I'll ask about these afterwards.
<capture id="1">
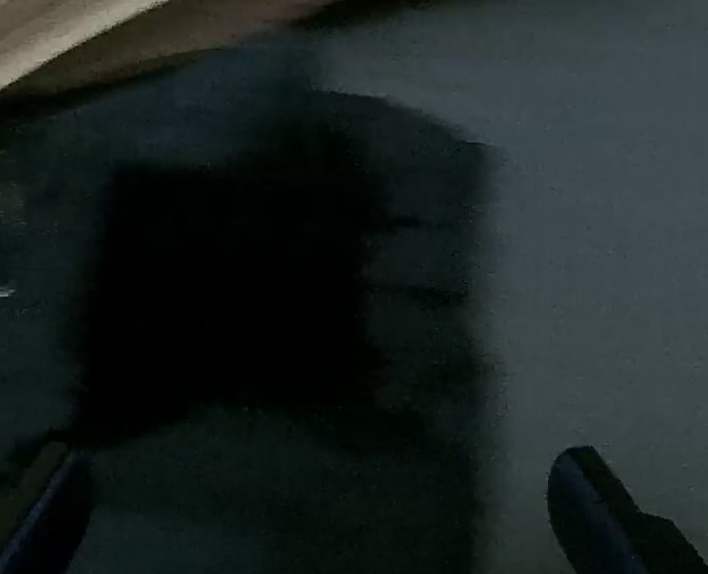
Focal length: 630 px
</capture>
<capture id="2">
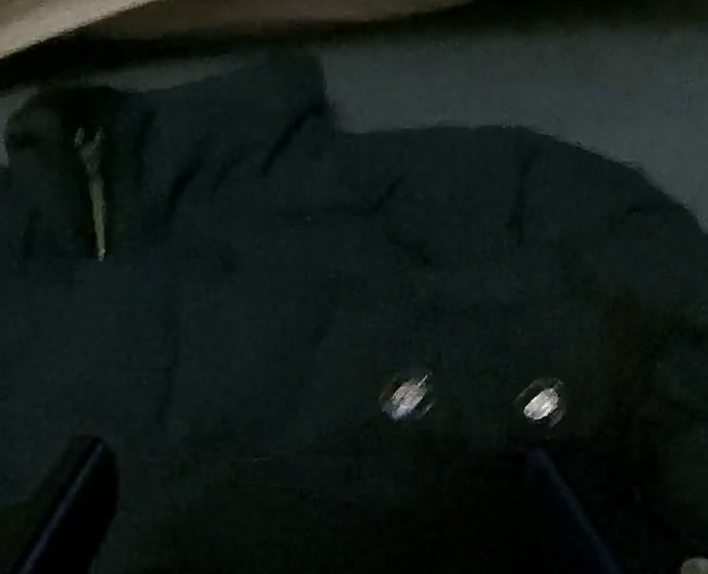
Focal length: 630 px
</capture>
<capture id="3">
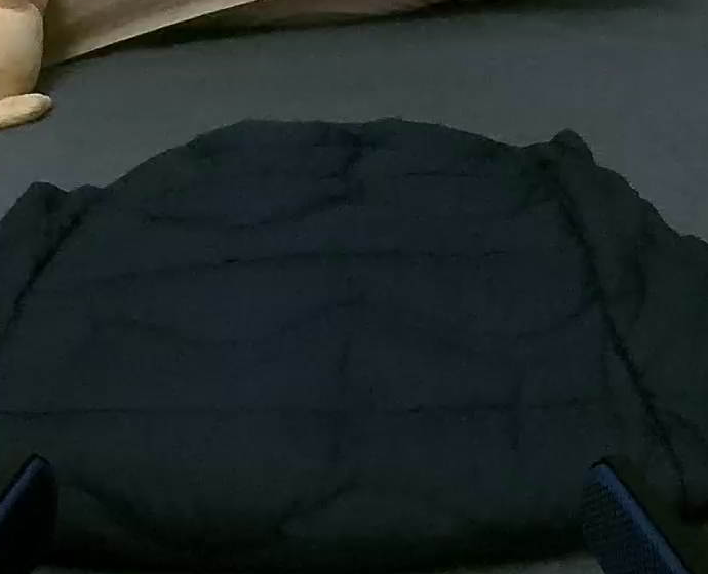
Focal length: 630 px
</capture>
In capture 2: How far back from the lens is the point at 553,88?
approx. 34.4 cm
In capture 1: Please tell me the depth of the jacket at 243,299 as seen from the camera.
approx. 27.4 cm
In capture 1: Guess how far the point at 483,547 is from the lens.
approx. 18.7 cm
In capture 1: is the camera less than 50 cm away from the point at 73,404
yes
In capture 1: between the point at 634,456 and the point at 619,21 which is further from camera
the point at 619,21
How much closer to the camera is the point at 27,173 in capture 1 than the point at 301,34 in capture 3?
48.6 cm
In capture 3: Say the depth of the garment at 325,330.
approx. 31.6 cm
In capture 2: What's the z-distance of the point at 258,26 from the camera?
approx. 42.4 cm
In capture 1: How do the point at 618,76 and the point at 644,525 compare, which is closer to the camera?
the point at 644,525
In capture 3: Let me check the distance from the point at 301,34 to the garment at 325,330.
approx. 66.2 cm
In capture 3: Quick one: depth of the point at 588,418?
approx. 25.9 cm
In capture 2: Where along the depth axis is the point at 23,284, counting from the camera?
approx. 23.1 cm
